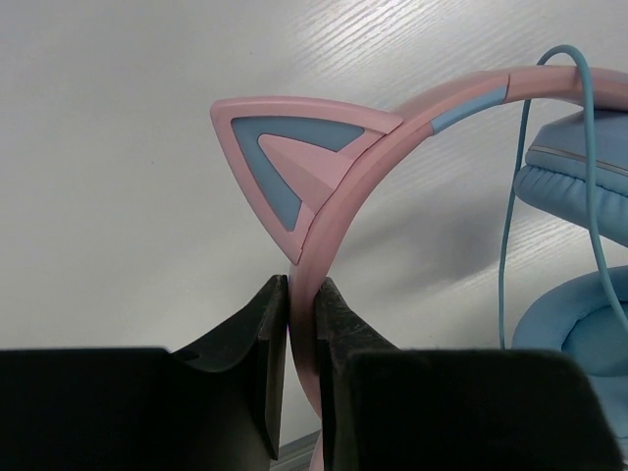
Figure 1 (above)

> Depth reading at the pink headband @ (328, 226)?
The estimated depth of the pink headband @ (328, 226) from the camera is 114 millimetres.
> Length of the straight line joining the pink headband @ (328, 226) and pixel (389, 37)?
The 3D distance between the pink headband @ (328, 226) and pixel (389, 37) comes to 205 millimetres.
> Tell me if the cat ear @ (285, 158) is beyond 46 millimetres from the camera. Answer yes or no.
Yes
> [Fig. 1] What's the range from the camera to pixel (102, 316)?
Measured from the camera, pixel (102, 316) is 328 millimetres away.
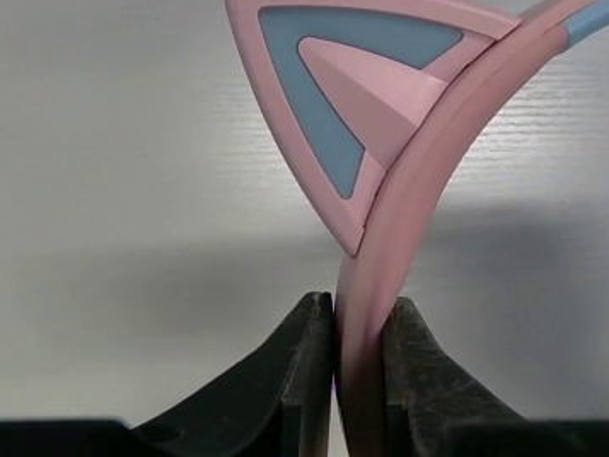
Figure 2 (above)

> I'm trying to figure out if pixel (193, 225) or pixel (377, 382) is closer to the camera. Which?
Of pixel (377, 382) and pixel (193, 225), the one nearer the lens is pixel (377, 382).
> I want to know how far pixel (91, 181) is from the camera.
The camera sees pixel (91, 181) at a depth of 239 millimetres.
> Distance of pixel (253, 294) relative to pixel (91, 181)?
Measured point to point, pixel (91, 181) and pixel (253, 294) are 67 millimetres apart.
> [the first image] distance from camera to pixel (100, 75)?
The estimated depth of pixel (100, 75) from the camera is 286 millimetres.
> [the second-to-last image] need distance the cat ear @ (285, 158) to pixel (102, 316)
The real-world distance between the cat ear @ (285, 158) and pixel (102, 316) is approximately 294 millimetres.
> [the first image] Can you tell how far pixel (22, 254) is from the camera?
From where the picture was taken, pixel (22, 254) is about 323 millimetres away.
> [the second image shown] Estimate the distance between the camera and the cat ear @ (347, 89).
The distance between the lens and the cat ear @ (347, 89) is 115 millimetres.
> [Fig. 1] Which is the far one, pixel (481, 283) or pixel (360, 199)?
Comparing how far pixel (481, 283) and pixel (360, 199) are from the camera, the farther is pixel (481, 283).
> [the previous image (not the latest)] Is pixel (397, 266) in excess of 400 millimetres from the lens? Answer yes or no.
No
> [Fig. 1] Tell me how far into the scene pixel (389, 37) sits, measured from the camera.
The distance from the camera to pixel (389, 37) is 261 millimetres.
